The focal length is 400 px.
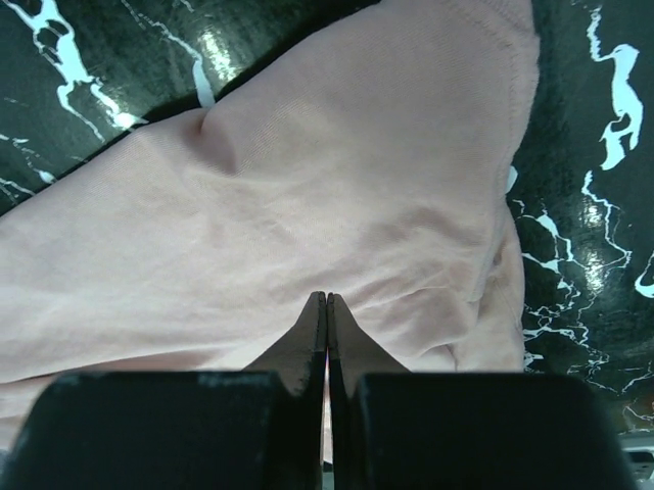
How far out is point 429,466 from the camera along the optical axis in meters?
0.030

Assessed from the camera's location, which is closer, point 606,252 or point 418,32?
point 418,32

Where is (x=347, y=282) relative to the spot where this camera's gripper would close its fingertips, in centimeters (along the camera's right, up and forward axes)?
(1.1, 0.2, 6.2)

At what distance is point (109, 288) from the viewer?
223 mm

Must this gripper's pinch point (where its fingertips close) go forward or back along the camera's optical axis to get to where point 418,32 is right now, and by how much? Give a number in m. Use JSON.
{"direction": "back", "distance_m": 0.029}

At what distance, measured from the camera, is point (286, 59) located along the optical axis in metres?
0.133

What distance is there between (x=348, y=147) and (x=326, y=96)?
0.022 meters

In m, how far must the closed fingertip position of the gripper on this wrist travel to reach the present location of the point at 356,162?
0.055

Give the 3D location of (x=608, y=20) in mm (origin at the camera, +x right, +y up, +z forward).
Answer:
(89, 73, 127)

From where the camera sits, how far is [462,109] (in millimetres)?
134

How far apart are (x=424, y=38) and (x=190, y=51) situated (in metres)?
0.080

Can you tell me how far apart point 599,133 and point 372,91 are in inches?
3.70

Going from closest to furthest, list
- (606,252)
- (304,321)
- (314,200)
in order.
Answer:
1. (304,321)
2. (314,200)
3. (606,252)

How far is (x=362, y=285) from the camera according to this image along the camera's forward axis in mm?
211

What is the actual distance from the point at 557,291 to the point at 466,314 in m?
0.060

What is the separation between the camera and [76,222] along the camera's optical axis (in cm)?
18.8

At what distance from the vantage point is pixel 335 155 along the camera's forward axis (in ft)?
0.504

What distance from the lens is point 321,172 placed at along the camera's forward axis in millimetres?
161

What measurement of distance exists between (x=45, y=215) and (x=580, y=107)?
0.237 metres

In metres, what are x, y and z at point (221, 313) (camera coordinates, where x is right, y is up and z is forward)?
(-0.066, -0.039, 0.242)

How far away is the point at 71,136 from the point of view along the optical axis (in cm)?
16.6

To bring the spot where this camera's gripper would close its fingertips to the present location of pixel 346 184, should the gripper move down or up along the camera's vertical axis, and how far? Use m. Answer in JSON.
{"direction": "up", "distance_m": 0.046}

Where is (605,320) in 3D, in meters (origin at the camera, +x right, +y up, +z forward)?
(0.168, -0.043, 0.243)

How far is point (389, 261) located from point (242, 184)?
0.267 ft

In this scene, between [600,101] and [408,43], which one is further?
[600,101]

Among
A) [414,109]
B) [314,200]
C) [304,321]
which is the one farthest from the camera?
[314,200]
